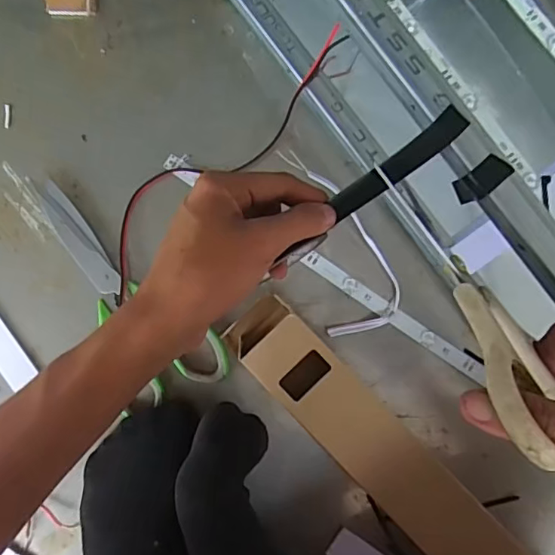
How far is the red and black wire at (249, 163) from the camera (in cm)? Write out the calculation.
Edge pixels: (349, 35), (119, 270)
Real span ≈ 27.8 cm
Span in pixels = √((349 - 119)² + (270 - 35)²) = 329 px
Focal length ≈ 530 px
Depth = focal length · real span / span in pixels = 530 · 27.8 / 329 = 44.8 cm
